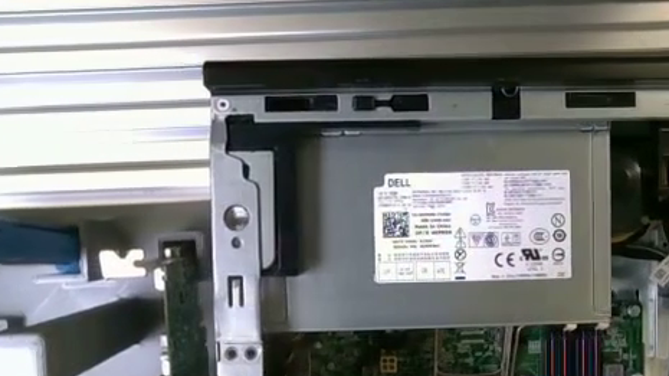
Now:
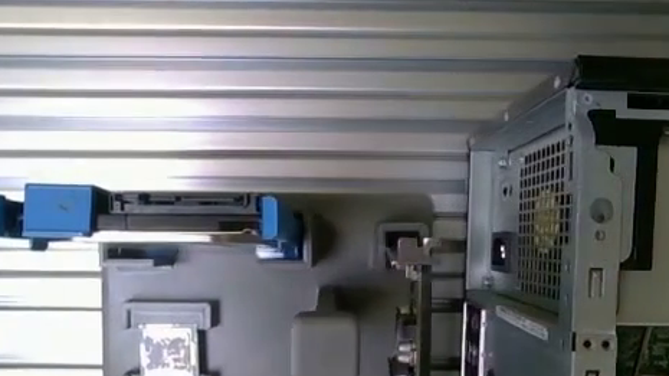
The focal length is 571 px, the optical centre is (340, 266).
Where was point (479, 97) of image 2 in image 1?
hidden
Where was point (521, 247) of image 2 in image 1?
hidden
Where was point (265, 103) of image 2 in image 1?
[56, 117]
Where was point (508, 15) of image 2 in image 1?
[295, 16]
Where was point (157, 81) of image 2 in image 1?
out of view
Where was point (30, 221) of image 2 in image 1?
out of view
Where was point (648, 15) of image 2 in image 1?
[437, 8]
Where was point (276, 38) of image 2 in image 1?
[64, 52]
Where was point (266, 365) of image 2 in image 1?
out of view
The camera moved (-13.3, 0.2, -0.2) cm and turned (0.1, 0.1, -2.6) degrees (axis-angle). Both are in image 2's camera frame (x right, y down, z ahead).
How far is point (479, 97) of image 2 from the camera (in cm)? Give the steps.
Same point in image 1: hidden, so can't triangulate
Estimated depth ≈ 37.4 cm
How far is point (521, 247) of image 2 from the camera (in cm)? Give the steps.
Same point in image 1: hidden, so can't triangulate
Estimated depth ≈ 31.0 cm
